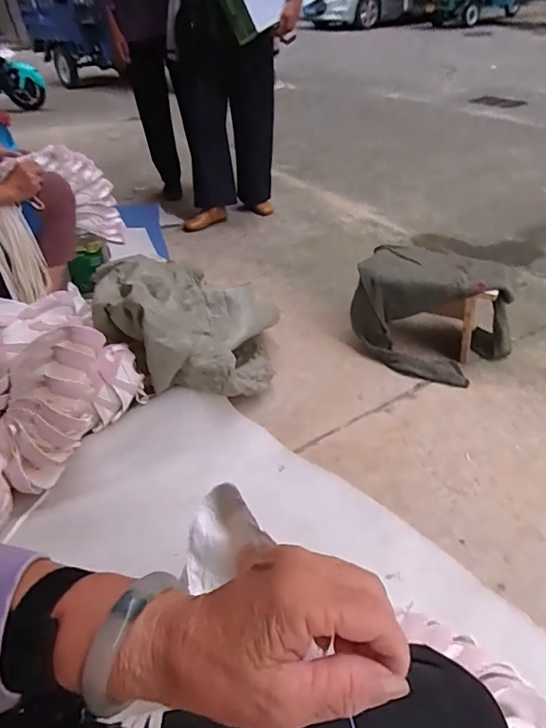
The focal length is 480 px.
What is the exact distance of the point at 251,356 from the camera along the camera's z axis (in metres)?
1.285

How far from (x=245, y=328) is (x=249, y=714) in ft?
3.330

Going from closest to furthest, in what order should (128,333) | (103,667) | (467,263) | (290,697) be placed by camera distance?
1. (290,697)
2. (103,667)
3. (128,333)
4. (467,263)

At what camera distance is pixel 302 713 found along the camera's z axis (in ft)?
0.638

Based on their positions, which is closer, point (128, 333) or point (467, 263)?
point (128, 333)

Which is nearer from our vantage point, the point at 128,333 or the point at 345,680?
the point at 345,680

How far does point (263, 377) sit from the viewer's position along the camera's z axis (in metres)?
1.180

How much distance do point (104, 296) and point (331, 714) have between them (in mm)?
1047

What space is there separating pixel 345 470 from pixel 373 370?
33.8cm

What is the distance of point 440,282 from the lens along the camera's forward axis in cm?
121.2

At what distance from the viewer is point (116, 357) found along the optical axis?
1.033 meters

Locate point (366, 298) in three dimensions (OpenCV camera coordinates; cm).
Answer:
(25.3, -17.7, 129.2)

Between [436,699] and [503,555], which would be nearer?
[436,699]

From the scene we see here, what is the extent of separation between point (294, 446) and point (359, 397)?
22.0cm

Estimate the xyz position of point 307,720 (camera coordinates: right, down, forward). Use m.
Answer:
(0.014, 0.146, 0.195)

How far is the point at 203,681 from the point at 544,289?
5.840 ft

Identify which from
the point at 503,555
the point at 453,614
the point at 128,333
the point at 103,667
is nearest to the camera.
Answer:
the point at 103,667

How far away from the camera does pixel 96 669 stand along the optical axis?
0.715 ft

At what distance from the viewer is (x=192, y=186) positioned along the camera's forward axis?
89.98 inches

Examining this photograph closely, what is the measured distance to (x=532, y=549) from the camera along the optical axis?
2.877ft

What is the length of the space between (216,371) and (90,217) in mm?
702

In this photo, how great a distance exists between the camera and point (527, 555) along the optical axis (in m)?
0.868

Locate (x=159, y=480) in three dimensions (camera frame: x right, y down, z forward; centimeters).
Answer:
(-24.3, 24.8, 102.0)
